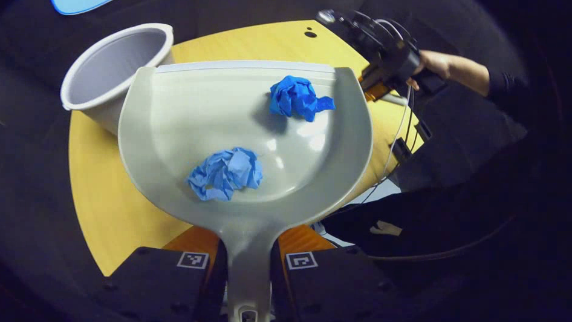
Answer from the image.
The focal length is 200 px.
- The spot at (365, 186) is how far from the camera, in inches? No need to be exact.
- 16 inches.
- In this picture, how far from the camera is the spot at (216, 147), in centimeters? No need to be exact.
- 14 centimeters.
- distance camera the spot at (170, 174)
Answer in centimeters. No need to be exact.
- 12 centimeters.
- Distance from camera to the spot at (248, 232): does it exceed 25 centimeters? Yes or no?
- No.
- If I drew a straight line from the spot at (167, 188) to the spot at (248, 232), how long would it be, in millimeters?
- 63 millimeters.
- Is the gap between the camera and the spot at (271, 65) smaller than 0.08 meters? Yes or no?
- No.
